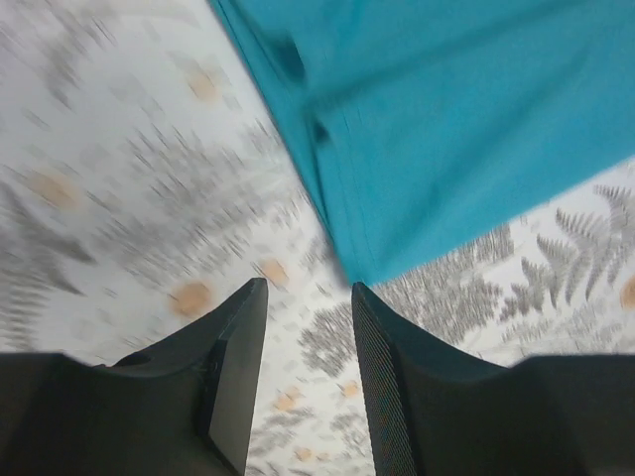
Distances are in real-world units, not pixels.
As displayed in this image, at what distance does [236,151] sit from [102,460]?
15.0 centimetres

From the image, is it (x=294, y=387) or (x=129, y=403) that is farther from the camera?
(x=294, y=387)

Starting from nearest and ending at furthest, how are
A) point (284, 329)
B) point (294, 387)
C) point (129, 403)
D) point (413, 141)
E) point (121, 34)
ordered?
point (129, 403)
point (121, 34)
point (413, 141)
point (284, 329)
point (294, 387)

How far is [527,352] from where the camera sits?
31.3 cm

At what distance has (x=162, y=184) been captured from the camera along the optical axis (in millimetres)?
174

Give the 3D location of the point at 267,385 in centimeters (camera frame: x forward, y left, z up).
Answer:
(24.9, 2.7, -9.2)

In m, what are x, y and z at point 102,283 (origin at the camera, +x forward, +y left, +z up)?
(0.188, 0.101, -0.020)

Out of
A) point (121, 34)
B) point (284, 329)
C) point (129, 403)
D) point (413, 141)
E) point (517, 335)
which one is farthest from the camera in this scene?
point (517, 335)

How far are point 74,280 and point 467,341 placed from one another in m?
0.256

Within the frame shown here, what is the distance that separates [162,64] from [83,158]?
5.1 cm

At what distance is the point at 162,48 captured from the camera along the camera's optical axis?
151 mm

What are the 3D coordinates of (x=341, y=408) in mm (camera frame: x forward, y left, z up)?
(281, -23, -120)

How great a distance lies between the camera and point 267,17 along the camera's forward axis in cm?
15.3

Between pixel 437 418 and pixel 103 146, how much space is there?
0.533 ft

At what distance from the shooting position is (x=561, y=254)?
0.885 ft

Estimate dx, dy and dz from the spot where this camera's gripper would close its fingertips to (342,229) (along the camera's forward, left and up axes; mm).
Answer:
(59, -19, 24)

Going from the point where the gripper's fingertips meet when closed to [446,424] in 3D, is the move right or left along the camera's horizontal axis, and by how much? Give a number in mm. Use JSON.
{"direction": "right", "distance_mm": 20}

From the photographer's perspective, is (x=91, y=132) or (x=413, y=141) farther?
(x=413, y=141)

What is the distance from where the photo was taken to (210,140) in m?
0.171

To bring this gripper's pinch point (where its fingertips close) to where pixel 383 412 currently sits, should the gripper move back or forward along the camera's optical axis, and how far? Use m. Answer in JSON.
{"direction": "back", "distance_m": 0.070}

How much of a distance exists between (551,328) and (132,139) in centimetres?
32.3

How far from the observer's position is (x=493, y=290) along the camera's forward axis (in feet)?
0.876

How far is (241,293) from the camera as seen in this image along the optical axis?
0.126 metres

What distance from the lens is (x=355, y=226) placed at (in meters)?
0.210

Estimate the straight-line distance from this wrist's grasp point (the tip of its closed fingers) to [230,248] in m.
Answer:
0.064

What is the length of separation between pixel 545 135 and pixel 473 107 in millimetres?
53

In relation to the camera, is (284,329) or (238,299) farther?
(284,329)
